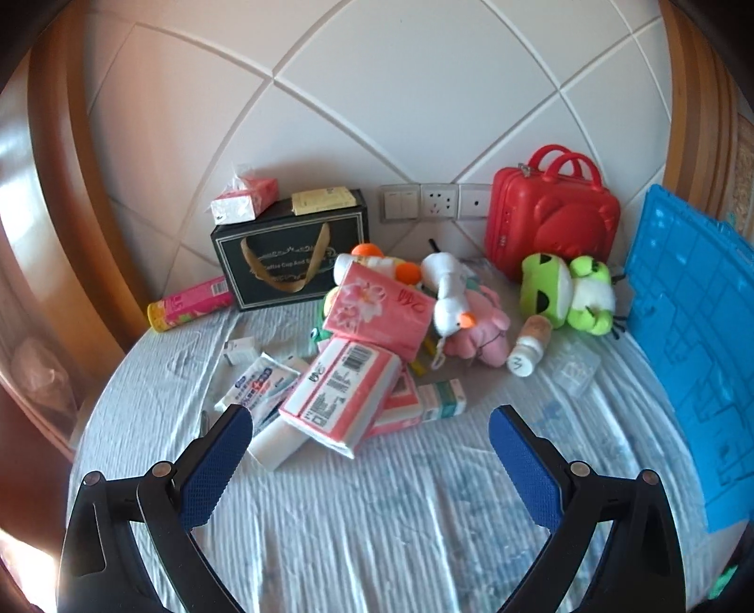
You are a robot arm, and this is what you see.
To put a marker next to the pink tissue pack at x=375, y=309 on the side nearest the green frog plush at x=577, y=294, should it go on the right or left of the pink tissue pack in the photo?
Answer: Right
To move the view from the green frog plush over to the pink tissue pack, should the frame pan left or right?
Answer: Left
